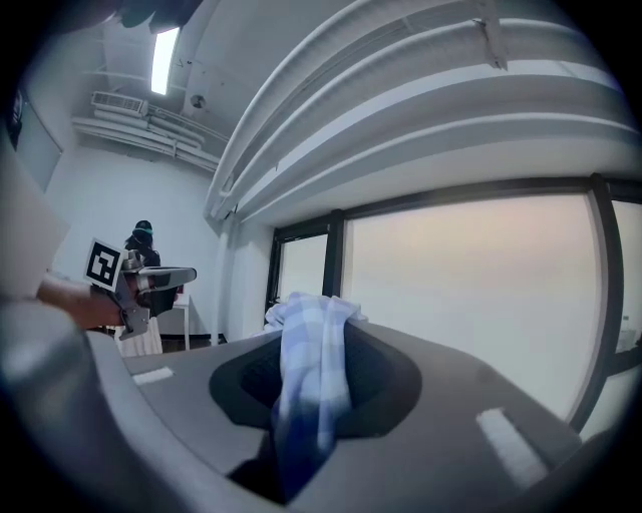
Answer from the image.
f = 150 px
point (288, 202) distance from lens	1.102 m.
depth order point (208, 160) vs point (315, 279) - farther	Point (208, 160).
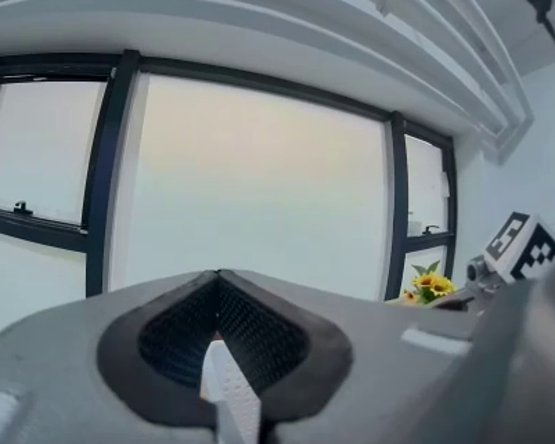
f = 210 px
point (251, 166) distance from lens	0.966 m.
